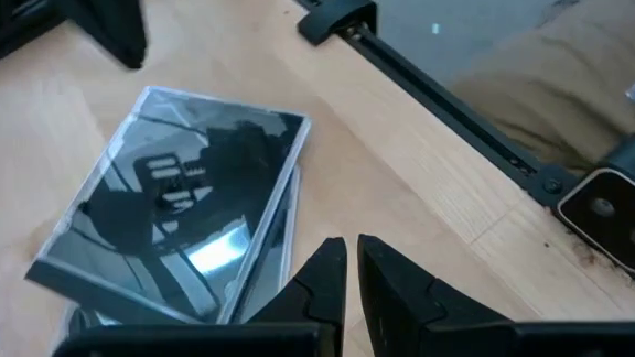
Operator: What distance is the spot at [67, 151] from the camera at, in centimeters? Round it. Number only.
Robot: 26
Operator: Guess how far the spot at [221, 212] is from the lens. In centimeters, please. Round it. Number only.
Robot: 19
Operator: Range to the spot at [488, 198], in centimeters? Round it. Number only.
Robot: 18
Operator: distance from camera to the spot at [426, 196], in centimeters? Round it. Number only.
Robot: 19
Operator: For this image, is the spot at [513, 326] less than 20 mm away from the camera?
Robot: No
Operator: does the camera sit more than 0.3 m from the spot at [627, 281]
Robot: No
